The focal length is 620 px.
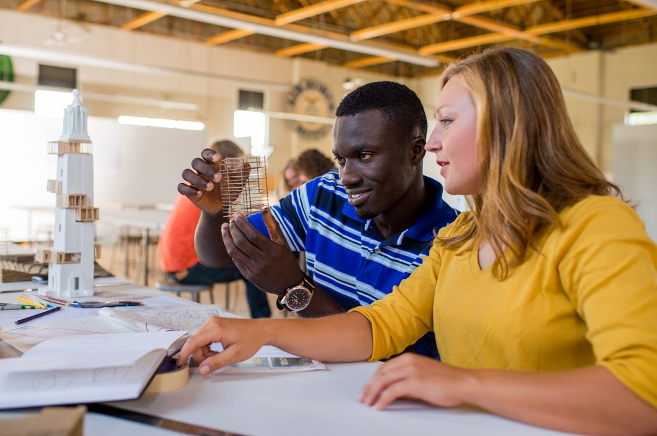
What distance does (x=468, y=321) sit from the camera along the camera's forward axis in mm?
1073

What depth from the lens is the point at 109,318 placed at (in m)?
1.45

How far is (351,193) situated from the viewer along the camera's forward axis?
1629 millimetres

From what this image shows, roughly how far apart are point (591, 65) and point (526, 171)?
11297 millimetres

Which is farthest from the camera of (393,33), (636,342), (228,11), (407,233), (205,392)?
(393,33)

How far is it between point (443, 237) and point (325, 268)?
1.78 feet

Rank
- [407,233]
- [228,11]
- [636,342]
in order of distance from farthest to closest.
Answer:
1. [228,11]
2. [407,233]
3. [636,342]

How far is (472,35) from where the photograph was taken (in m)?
11.1

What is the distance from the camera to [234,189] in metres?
1.53

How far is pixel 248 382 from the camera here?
1.00m

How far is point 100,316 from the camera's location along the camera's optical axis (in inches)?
58.9

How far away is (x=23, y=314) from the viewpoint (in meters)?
1.52

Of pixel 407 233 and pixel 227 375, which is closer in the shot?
pixel 227 375

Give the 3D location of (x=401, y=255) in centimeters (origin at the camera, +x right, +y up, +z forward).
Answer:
(19, -10, 161)

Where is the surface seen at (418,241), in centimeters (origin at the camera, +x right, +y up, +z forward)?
(23, -6, 161)

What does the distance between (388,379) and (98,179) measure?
6.59 meters

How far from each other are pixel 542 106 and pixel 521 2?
7979mm

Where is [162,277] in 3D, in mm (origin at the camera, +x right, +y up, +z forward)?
(-1818, -654, 6805)

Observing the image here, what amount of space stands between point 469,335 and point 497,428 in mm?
260

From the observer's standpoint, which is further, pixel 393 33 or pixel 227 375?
pixel 393 33

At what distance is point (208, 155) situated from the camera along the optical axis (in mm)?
1535

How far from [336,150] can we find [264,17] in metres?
9.12

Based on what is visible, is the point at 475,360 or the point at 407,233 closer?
the point at 475,360
